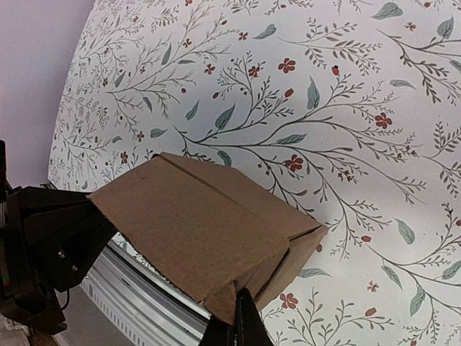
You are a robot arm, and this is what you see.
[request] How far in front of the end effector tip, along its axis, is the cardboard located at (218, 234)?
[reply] Around 2.2 cm to go.
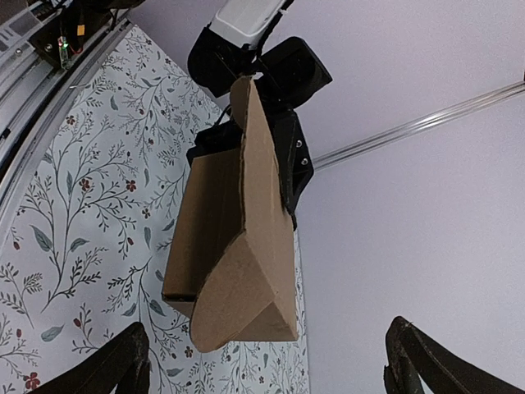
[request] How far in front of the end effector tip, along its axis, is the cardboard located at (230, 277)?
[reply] Around 1.0 cm to go.
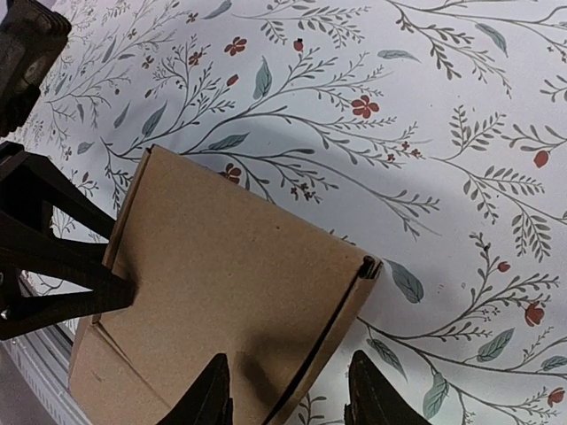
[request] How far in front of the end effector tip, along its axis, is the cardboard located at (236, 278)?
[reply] Around 2.1 cm to go.
